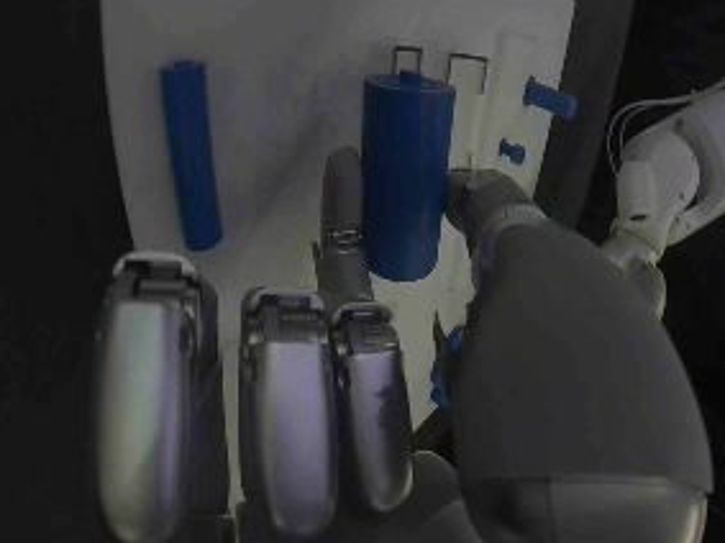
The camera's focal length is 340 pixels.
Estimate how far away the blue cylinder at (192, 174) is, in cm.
9.2
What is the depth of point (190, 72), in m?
0.09
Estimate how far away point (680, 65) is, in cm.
88.8
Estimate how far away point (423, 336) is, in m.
0.29
